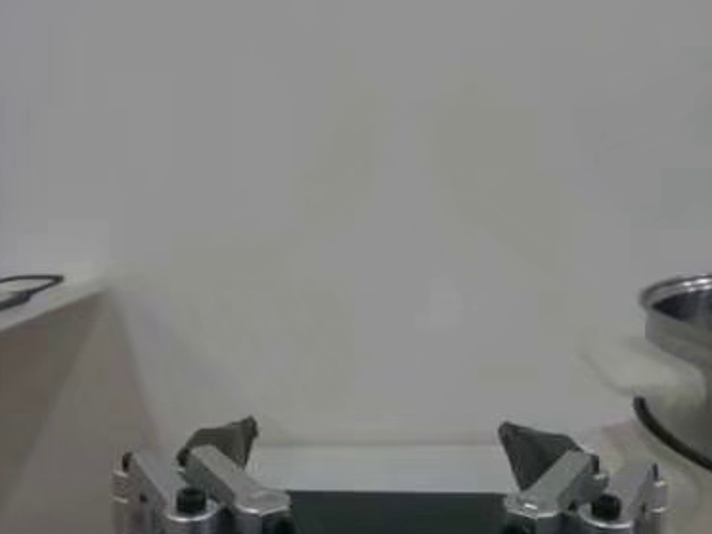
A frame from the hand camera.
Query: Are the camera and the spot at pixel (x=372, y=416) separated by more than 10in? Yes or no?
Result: yes
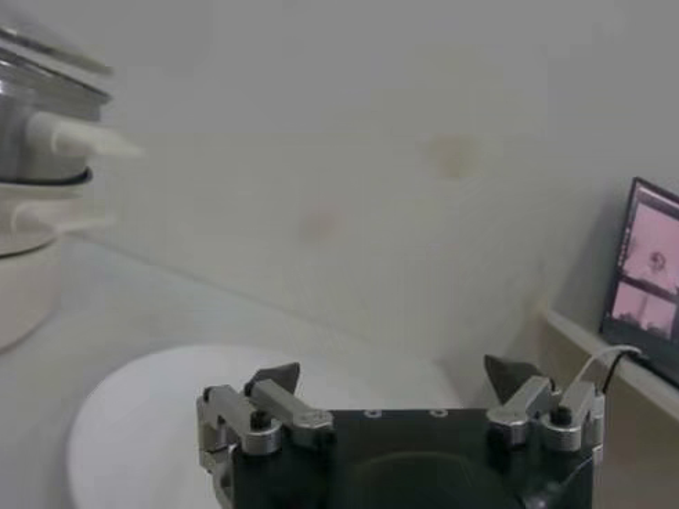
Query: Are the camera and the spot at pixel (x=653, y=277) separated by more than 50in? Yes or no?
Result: no
